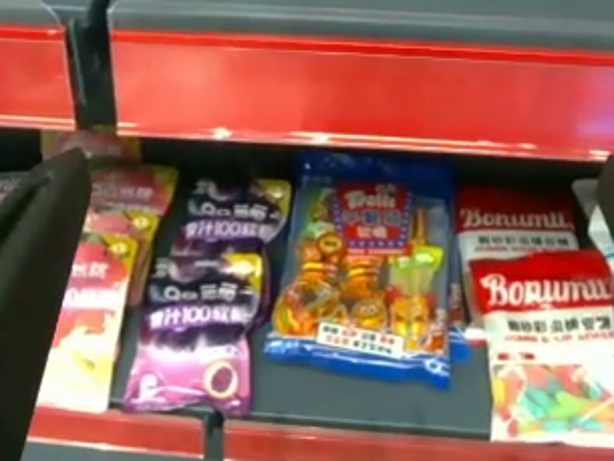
Estimate the camera's range to the spot at (x=538, y=248).
(1) 6.2 centimeters (2) 63.6 centimeters (3) 13.5 centimeters (4) 29.3 centimeters
2
Estimate the camera's range to the snack bags at (x=349, y=266).
(1) 61.9 centimeters (2) 98.2 centimeters
1
Which of the spot at (x=399, y=220) and the spot at (x=610, y=131) is at the greater distance from the camera?
(1) the spot at (x=399, y=220) (2) the spot at (x=610, y=131)
1
depth from camera for the spot at (x=298, y=71)
(1) 133.4 centimeters (2) 75.4 centimeters (3) 24.1 centimeters (4) 42.7 centimeters
3
Estimate the real-world distance between the spot at (x=401, y=47) and the snack bags at (x=349, y=266).
(1) 39.7 centimeters (2) 7.3 centimeters (3) 12.8 centimeters (4) 22.6 centimeters
1
Report the point-to-point distance between the spot at (x=610, y=131) and the spot at (x=95, y=387).
(1) 21.2 centimeters (2) 32.0 centimeters (3) 48.2 centimeters
3
depth from camera for the spot at (x=514, y=397)
(1) 57.3 centimeters (2) 40.5 centimeters
1
